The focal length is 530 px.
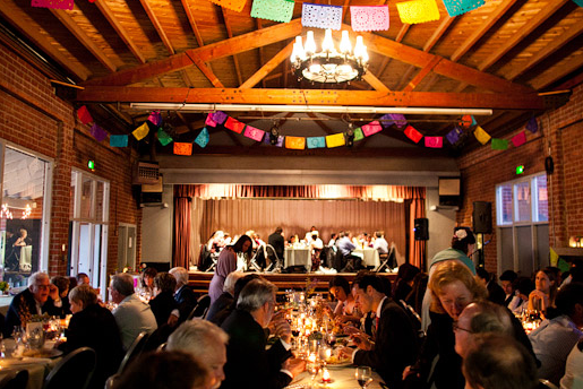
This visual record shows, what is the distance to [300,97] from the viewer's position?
7961mm

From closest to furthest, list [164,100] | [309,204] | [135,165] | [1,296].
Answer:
[1,296] < [164,100] < [135,165] < [309,204]

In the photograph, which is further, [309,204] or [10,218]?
[309,204]

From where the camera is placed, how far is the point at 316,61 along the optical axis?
6011mm

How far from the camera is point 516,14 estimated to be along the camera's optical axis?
647cm

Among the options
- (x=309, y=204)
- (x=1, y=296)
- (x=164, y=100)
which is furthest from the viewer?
(x=309, y=204)

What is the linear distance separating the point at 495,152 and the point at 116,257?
26.6ft

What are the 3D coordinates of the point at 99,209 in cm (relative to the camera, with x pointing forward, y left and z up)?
(1028, 374, -30)

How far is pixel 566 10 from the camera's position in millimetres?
6069

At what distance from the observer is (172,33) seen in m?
7.46

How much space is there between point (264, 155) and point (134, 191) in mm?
3244

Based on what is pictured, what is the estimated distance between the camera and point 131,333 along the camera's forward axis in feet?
13.9

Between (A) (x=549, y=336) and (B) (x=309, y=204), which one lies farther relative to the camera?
(B) (x=309, y=204)

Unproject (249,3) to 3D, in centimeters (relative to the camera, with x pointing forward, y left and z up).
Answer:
(692, 55, 249)

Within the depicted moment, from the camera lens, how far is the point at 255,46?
776 centimetres

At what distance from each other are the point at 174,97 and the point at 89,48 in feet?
4.34

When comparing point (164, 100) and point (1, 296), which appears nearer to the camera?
point (1, 296)

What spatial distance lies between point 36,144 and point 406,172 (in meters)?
8.72

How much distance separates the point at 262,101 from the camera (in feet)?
25.9

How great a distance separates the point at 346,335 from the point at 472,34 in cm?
467

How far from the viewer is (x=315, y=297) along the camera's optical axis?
6511 mm

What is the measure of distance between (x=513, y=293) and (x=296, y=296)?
9.25 feet

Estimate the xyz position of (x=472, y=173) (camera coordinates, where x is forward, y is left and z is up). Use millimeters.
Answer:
(12309, -4229, 488)
